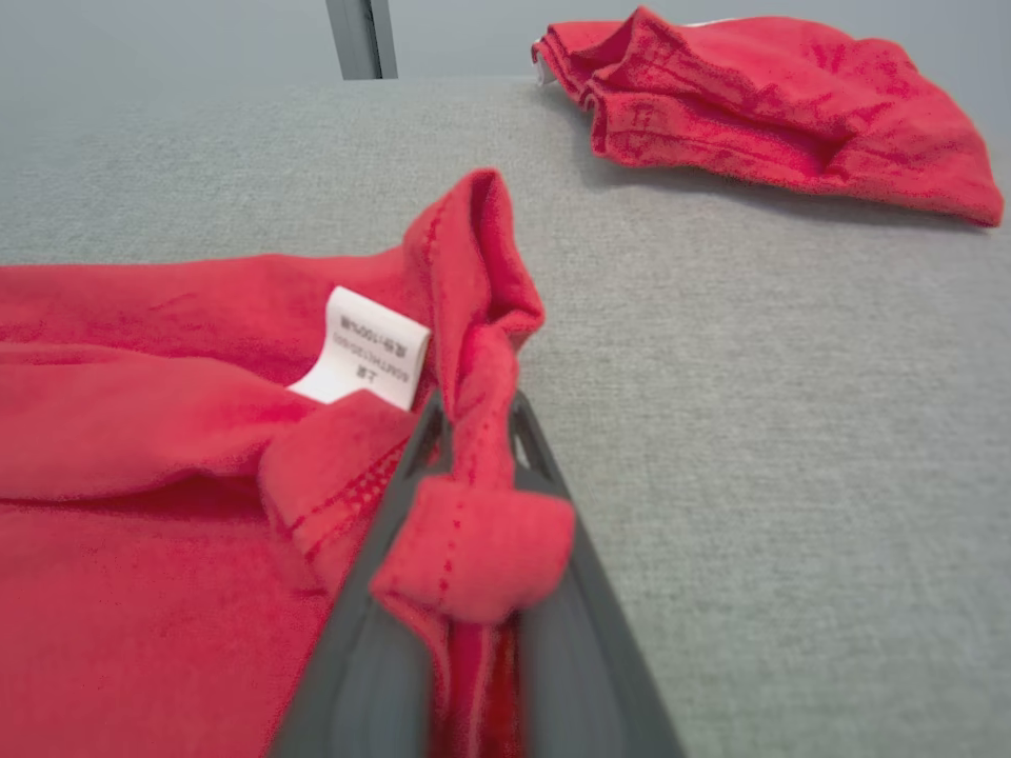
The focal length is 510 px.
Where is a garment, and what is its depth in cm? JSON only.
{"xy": [792, 106], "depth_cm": 18.4}
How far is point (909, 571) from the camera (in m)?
0.114
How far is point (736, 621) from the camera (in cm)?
10.9
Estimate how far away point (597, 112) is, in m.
0.197
